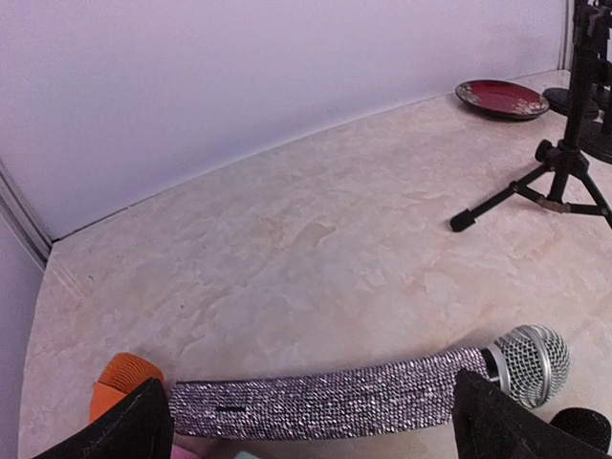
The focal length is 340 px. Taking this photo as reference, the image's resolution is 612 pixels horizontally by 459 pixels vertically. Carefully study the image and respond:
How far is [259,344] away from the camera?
0.235 m

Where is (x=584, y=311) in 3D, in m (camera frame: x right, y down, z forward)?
(0.212, 0.062, 0.192)

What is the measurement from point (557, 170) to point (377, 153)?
0.712 feet

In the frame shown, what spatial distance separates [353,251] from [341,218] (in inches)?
1.86

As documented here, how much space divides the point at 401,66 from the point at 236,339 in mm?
475

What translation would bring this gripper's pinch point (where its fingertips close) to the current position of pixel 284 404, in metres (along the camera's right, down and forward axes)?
(-0.013, 0.041, 0.069)

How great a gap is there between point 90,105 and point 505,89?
2.129 feet

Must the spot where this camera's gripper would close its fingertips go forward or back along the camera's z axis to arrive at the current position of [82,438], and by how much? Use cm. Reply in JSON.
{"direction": "back", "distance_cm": 3.8}

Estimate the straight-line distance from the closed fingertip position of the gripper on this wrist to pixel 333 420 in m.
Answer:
0.078

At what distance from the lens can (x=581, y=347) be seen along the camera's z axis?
17.3cm

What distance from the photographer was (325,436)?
0.156 meters

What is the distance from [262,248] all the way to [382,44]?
372 mm

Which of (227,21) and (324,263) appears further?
(227,21)

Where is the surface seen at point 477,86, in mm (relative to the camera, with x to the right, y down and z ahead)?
(299, -252, 504)

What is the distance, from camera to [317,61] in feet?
1.452

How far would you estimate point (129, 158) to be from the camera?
0.416 m

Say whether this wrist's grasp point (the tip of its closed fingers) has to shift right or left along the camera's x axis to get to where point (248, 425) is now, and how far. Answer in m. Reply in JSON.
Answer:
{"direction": "left", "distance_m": 0.033}

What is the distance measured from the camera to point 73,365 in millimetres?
238

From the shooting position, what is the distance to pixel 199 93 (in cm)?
40.7

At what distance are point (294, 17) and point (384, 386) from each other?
0.440 meters

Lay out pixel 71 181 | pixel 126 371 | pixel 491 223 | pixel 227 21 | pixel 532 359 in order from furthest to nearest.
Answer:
pixel 71 181
pixel 227 21
pixel 491 223
pixel 126 371
pixel 532 359

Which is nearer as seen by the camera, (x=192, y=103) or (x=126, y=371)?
(x=126, y=371)

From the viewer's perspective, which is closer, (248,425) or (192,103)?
(248,425)

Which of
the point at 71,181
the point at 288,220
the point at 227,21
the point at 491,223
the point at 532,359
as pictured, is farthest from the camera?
the point at 71,181

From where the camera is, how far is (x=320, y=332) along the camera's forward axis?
234 mm

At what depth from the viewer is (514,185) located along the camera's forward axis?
25.8cm

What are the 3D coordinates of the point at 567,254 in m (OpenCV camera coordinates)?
(0.228, 0.021, 0.234)
